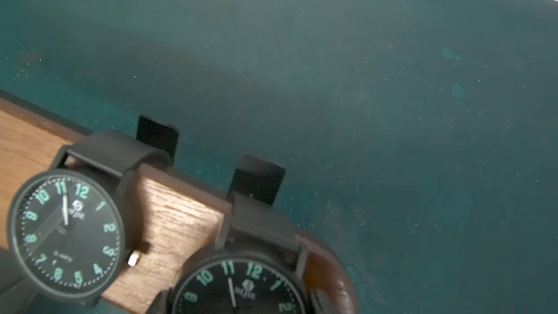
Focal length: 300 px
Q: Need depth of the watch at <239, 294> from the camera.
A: 86mm
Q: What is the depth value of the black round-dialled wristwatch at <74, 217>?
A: 95mm
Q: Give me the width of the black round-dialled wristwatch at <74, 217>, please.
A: 40mm
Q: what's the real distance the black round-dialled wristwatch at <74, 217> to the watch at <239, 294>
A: 56mm
